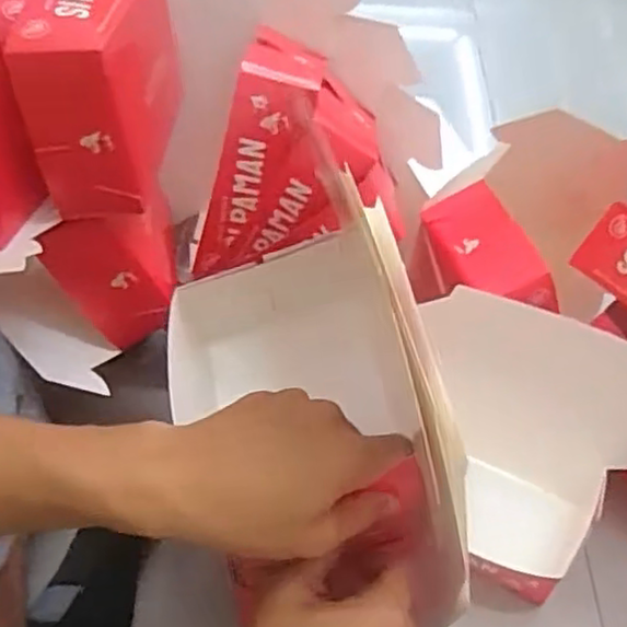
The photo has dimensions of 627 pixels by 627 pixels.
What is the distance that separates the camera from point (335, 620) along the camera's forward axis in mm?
337

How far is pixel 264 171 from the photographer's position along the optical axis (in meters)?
0.570

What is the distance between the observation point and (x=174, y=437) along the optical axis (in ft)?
1.119

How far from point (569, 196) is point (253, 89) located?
0.286 m

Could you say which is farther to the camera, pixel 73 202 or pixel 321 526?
pixel 73 202

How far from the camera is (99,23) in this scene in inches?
17.85

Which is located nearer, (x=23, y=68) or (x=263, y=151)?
(x=23, y=68)

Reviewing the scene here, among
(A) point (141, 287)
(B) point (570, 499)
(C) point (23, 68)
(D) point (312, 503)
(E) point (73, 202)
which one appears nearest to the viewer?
(D) point (312, 503)

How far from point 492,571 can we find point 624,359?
0.187 m

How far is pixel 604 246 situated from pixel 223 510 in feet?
1.309

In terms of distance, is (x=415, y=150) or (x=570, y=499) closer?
(x=570, y=499)

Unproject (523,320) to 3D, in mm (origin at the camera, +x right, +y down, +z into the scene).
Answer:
(158, 7, 572)

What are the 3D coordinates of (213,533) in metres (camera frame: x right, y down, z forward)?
(-0.045, 0.099, 0.320)

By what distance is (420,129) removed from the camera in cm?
66.5

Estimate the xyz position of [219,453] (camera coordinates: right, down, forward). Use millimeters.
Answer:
(-44, 65, 332)

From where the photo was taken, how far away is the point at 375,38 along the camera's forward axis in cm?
63.7

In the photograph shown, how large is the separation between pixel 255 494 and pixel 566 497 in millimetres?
382

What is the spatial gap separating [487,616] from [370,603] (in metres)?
0.282

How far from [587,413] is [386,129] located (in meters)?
0.291

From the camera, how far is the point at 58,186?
18.98 inches

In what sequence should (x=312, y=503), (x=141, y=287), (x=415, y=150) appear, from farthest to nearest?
1. (x=415, y=150)
2. (x=141, y=287)
3. (x=312, y=503)

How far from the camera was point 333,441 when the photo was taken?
33.9cm

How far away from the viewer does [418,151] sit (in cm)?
67.7
